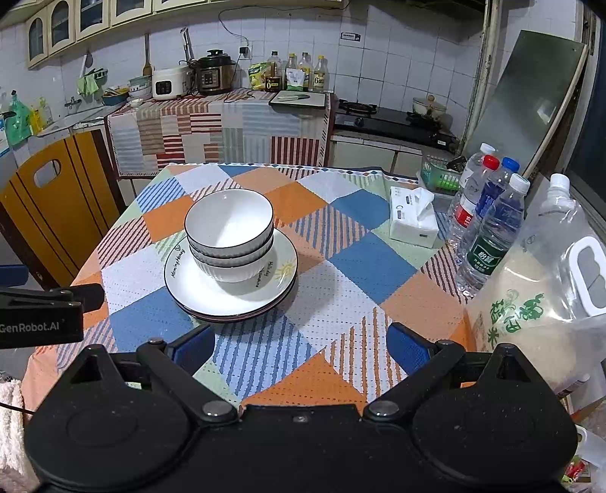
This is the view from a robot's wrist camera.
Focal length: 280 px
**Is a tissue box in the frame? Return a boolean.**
true

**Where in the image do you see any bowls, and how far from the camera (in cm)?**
x=229, y=231, 39.1 cm

